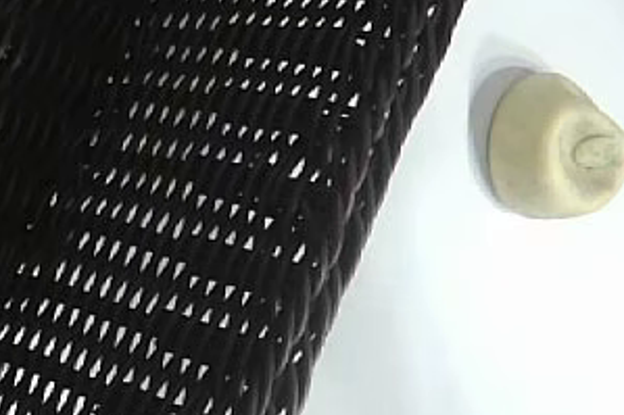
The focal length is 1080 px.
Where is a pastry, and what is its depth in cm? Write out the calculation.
Position in the image: (547, 144)
Endpoints: (497, 107), (604, 203)
Apparent size = √((604 - 497)² + (203 - 107)²) = 144 px
Actual size ≈ 5.8 cm
Depth = focal length × actual size / apparent size = 1080 × 5.8 / 144 = 43.5 cm
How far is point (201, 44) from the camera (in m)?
0.32
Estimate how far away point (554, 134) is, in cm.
42.2
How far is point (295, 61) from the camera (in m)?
0.29
